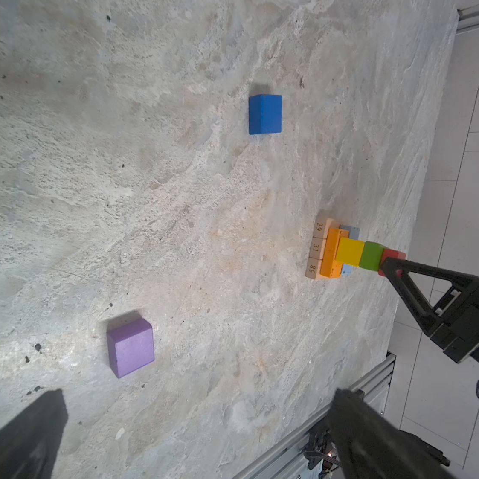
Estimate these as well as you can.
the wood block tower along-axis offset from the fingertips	9.8 in.
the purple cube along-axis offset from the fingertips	3.6 in.
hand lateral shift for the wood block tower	Right: 6.7 in.
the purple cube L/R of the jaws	Left.
